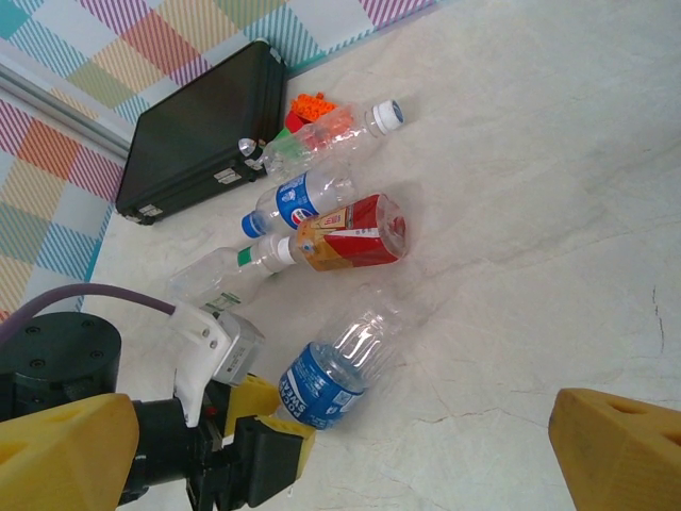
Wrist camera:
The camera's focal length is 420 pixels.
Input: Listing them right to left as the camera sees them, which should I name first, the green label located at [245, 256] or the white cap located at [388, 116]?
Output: the white cap
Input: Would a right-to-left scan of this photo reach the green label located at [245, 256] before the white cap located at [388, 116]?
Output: no
